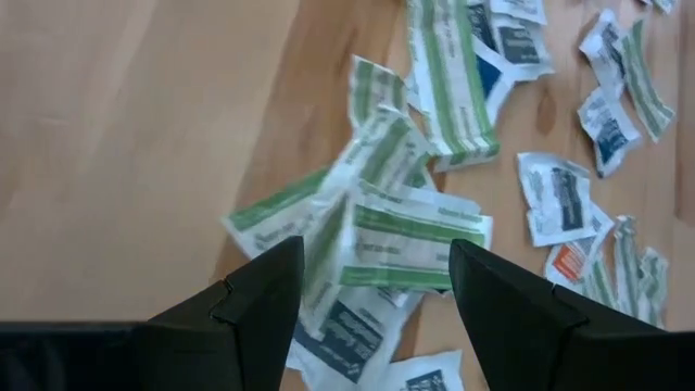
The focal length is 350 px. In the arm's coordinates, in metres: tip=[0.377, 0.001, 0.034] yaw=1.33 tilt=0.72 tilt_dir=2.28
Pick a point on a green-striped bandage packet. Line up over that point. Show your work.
Green-striped bandage packet: pixel (462, 137)
Spot straight below the gripper: (365, 260)
Error right in the picture ≈ 0.059 m
Error up in the picture ≈ 0.059 m
Picture right, in the arm's axes = (cos(yaw), sin(yaw)) = (cos(1.33), sin(1.33)) = (0.238, 0.971)
Picture up, in the arm's axes = (-sin(yaw), cos(yaw)) = (-0.971, 0.238)
Move = error right × picture right + error up × picture up = 0.059 × (0.238, 0.971) + 0.059 × (-0.971, 0.238) = (-0.043, 0.071) m
Goal = tip + move = (0.377, 0.001) + (-0.043, 0.071) = (0.334, 0.072) m
Length of the move = √((-0.043)² + 0.071²) = 0.083 m
Lined up before moving (within 0.02 m)? 0.083 ≥ 0.02, so no
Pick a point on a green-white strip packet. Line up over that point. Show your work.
Green-white strip packet: pixel (406, 229)
Spot straight below the gripper: (365, 260)
Error right in the picture ≈ 0.024 m
Error up in the picture ≈ 0.013 m
Picture right, in the arm's axes = (cos(yaw), sin(yaw)) = (cos(1.33), sin(1.33)) = (0.238, 0.971)
Picture up, in the arm's axes = (-sin(yaw), cos(yaw)) = (-0.971, 0.238)
Move = error right × picture right + error up × picture up = 0.024 × (0.238, 0.971) + 0.013 × (-0.971, 0.238) = (-0.007, 0.026) m
Goal = tip + move = (0.377, 0.001) + (-0.007, 0.026) = (0.370, 0.027) m
Length of the move = √((-0.007)² + 0.026²) = 0.027 m
Lined up before moving (within 0.02 m)? 0.027 ≥ 0.02, so no
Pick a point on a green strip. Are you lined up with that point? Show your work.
Green strip: pixel (247, 217)
Spot straight below the gripper: (365, 260)
Error right in the picture ≈ -0.037 m
Error up in the picture ≈ 0.015 m
Picture right, in the arm's axes = (cos(yaw), sin(yaw)) = (cos(1.33), sin(1.33)) = (0.238, 0.971)
Picture up, in the arm's axes = (-sin(yaw), cos(yaw)) = (-0.971, 0.238)
Move = error right × picture right + error up × picture up = -0.037 × (0.238, 0.971) + 0.015 × (-0.971, 0.238) = (-0.023, -0.032) m
Goal = tip + move = (0.377, 0.001) + (-0.023, -0.032) = (0.354, -0.031) m
Length of the move = √((-0.023)² + (-0.032)²) = 0.039 m
Lined up (within 0.02 m)? 0.039 ≥ 0.02, so no
